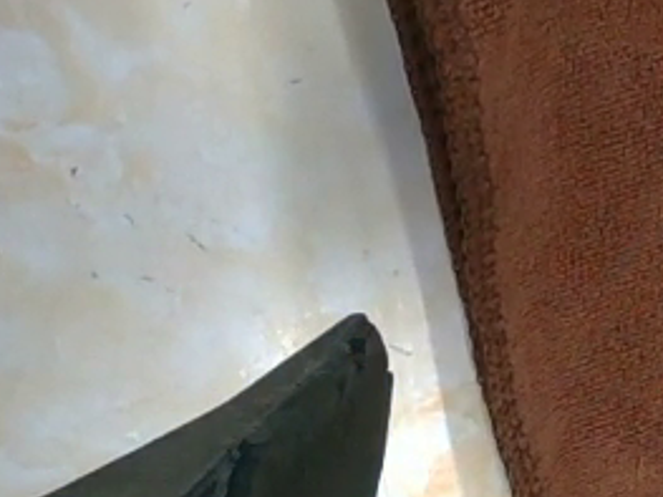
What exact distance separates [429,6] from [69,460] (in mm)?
99

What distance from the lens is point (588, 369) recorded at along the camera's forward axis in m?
0.21

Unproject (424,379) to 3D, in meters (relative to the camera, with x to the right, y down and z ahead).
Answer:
(0.018, 0.025, 0.208)

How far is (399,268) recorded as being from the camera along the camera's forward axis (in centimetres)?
20.1

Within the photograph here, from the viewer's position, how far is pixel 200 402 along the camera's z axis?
20.4 centimetres

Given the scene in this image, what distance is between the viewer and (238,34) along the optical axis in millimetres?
186

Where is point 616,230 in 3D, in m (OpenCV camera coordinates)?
(0.053, -0.003, 0.199)

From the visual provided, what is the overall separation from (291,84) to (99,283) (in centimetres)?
4.6

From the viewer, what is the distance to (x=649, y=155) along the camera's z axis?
7.67 inches

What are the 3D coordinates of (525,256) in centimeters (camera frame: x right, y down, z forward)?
(3.5, 0.1, 19.5)

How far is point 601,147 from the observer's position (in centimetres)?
19.3

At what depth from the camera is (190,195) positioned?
0.19 meters

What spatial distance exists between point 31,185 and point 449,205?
6.7cm

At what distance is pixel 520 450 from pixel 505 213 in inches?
1.92

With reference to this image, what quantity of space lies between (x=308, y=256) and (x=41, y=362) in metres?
0.05

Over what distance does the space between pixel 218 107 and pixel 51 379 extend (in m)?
0.05

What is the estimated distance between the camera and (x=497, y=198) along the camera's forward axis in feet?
0.62

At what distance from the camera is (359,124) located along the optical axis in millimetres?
193
